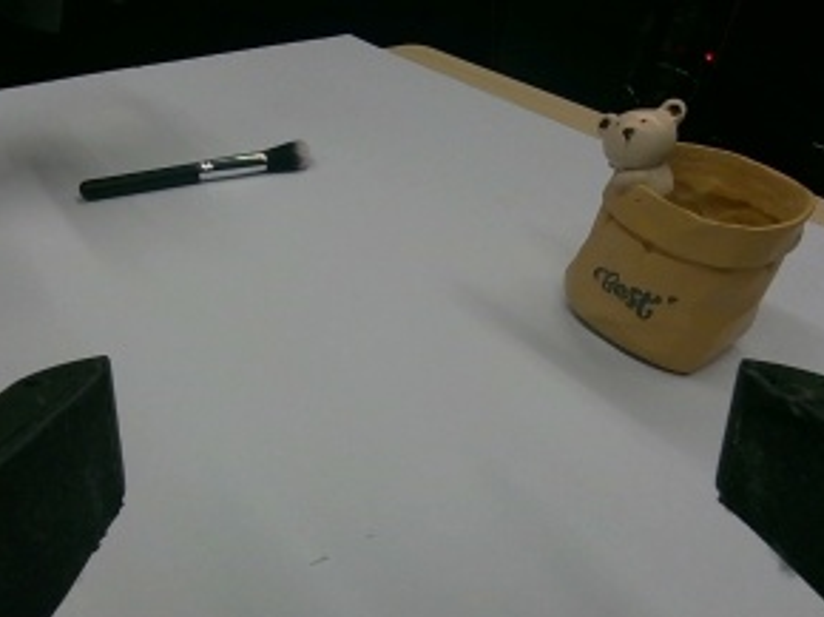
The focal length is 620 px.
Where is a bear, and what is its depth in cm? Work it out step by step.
Pixel: (635, 135)
Opposite edges: (639, 182), (642, 108)
Span in pixels = √((642 - 639)² + (182 - 108)²) = 74 px
Physical span ≈ 2.8 cm
Depth = focal length · physical span / span in pixels = 620 · 2.8 / 74 = 23.5 cm
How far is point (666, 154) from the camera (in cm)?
24.5
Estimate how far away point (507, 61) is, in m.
1.602
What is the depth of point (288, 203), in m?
0.396
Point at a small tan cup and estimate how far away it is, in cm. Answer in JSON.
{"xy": [674, 265], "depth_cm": 24.7}
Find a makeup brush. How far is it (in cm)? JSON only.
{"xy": [279, 160], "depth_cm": 42.5}
